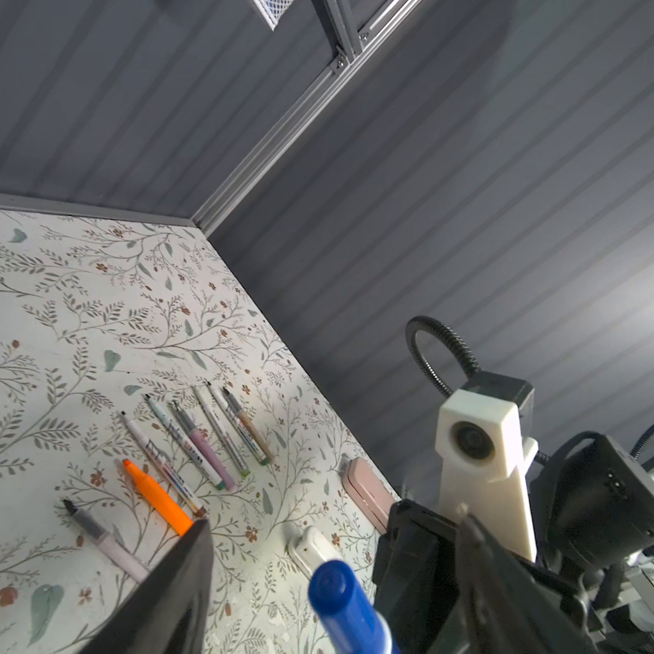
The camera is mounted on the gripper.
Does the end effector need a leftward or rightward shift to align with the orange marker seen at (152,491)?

left

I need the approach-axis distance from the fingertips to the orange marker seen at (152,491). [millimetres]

191mm

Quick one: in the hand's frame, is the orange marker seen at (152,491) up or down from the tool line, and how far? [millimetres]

down: 204mm

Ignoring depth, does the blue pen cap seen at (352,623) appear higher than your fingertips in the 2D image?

no

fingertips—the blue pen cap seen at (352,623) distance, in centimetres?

2.6cm

